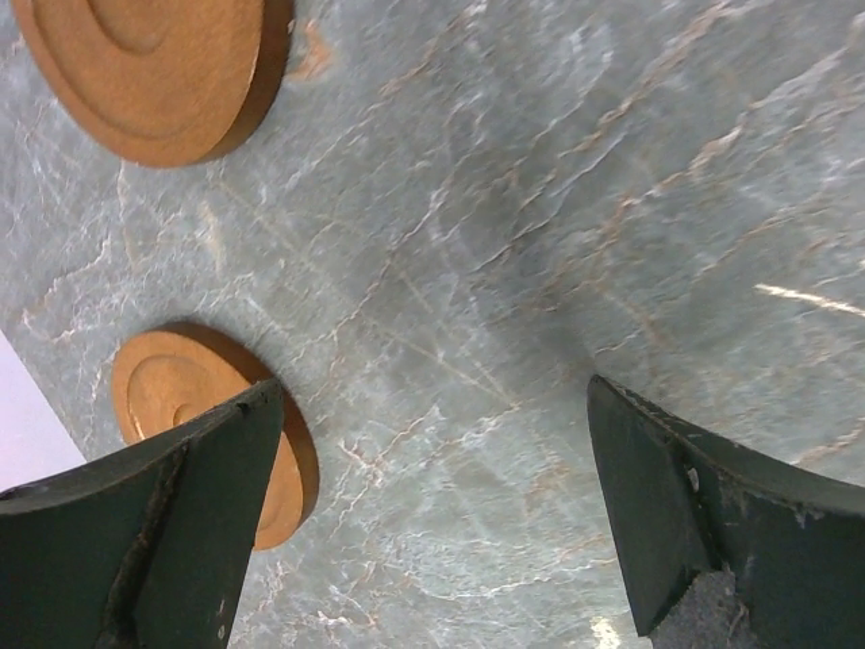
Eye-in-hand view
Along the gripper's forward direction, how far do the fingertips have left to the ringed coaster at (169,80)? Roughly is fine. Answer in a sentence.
The forward distance from the fingertips along the gripper's pointing direction to the ringed coaster at (169,80) is 8 centimetres.
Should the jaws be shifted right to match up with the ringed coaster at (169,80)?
No
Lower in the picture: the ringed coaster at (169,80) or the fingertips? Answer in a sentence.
The fingertips are lower in the picture.
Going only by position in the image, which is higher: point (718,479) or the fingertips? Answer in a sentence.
The fingertips are higher in the image.
